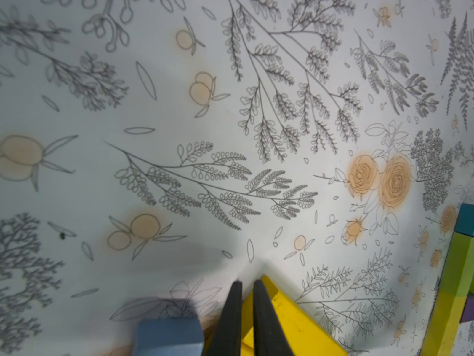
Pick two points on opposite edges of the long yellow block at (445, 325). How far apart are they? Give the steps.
Physical span ≈ 2.9 cm
Endpoints: (430, 321), (457, 329)
Apparent span = √((457 - 430)² + (329 - 321)²) = 28 px
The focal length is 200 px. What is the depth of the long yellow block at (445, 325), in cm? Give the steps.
Distance from the camera = focal length × physical span / apparent span = 200 × 2.9 / 28 = 20.7 cm
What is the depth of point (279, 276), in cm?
12.3
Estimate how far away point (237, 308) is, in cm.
7.9
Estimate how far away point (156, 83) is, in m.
0.08
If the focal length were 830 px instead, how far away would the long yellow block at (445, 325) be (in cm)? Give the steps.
Distance from the camera = focal length × physical span / apparent span = 830 × 2.9 / 28 = 86.0 cm
